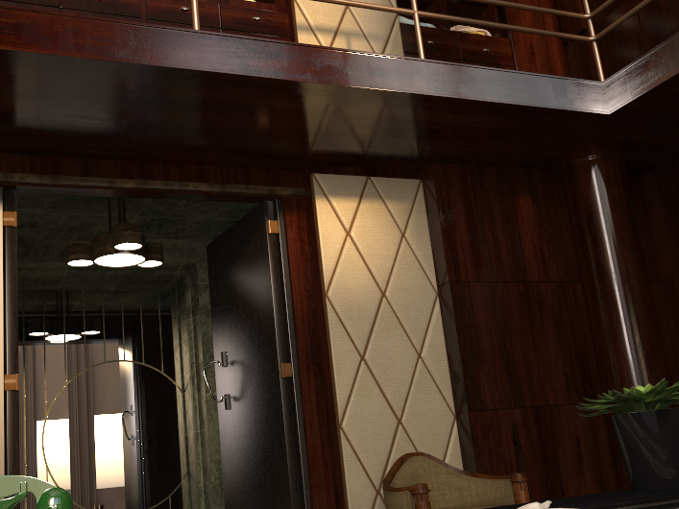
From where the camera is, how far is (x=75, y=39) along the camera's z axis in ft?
9.42

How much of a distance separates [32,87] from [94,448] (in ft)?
8.95

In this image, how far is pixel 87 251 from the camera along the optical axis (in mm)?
4365

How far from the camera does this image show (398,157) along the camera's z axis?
4.09m

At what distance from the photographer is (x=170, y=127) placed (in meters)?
3.47

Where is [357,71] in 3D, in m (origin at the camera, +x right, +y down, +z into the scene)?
(0.07, -0.72, 3.35)

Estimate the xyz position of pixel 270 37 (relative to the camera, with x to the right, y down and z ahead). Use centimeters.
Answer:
(-34, -107, 418)

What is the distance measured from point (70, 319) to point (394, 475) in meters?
2.55

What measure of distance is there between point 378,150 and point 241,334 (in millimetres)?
1134

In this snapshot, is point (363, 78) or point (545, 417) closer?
point (363, 78)

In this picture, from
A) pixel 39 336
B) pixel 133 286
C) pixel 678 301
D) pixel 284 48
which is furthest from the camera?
pixel 133 286

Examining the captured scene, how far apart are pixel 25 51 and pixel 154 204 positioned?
1.90 meters

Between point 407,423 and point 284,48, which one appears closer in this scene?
point 284,48

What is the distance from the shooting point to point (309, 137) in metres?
3.74

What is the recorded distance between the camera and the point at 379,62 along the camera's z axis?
3.40 m

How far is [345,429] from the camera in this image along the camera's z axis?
3.71 metres

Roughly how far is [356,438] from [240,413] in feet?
2.43

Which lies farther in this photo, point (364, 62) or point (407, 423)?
point (407, 423)

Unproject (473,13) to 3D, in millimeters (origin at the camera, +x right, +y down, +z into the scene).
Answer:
(800, -1434, 5101)

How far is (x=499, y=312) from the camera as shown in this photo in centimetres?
411

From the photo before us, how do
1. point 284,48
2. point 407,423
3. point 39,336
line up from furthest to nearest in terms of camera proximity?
point 39,336, point 407,423, point 284,48

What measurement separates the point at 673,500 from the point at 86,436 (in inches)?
165

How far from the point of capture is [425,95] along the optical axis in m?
3.46
